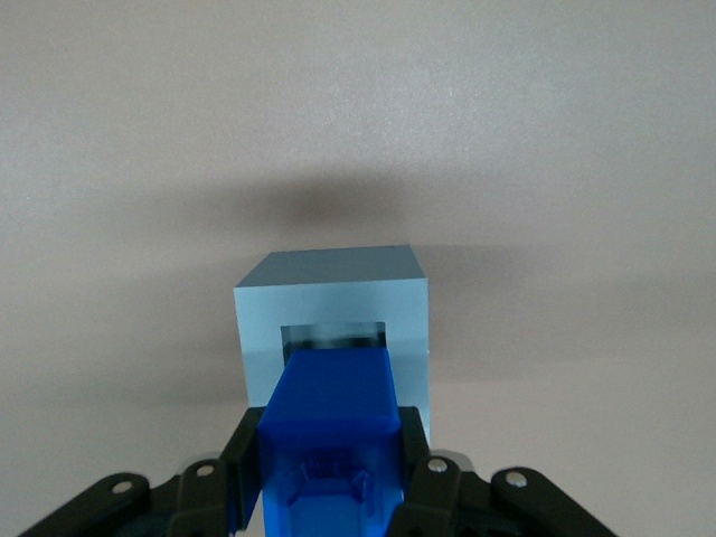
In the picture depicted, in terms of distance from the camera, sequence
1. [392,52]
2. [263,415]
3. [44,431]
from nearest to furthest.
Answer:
[263,415] < [392,52] < [44,431]

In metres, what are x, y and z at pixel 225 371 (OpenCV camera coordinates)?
(-0.096, 0.072, 0.299)

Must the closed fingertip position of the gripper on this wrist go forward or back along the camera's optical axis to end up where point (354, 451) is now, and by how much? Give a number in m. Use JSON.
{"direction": "back", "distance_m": 0.023}

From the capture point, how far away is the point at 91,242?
0.277 meters

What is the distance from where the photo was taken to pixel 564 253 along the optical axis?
0.279 meters

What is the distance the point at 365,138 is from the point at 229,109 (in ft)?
0.272

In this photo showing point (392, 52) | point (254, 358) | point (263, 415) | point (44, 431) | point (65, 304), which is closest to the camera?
point (263, 415)

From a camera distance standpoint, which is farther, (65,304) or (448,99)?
(65,304)

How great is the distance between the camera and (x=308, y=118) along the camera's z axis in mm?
259

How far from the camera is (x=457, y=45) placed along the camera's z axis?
0.250m

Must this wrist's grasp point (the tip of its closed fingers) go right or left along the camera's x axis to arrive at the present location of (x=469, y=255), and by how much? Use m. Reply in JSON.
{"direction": "right", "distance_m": 0.079}

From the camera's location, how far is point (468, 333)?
293 millimetres

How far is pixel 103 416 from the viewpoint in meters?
0.308

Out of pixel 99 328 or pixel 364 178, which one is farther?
pixel 99 328

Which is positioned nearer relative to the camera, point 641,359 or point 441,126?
point 441,126

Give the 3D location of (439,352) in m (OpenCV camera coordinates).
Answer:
(0.052, 0.058, 0.296)

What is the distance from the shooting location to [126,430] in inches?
12.22

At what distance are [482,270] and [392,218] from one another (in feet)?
0.225

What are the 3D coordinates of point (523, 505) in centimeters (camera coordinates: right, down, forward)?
(3.4, 5.0, 9.0)

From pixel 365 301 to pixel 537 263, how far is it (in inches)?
5.48

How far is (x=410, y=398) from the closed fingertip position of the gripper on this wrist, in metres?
0.069

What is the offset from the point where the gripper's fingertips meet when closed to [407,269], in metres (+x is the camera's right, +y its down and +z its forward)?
(0.032, -0.053, 0.064)

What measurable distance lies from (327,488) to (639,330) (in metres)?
0.264

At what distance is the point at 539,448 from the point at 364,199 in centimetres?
22.2

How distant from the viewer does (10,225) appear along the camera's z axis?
27.4 cm

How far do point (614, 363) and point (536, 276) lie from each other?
3.45 inches

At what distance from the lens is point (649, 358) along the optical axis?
0.298 meters
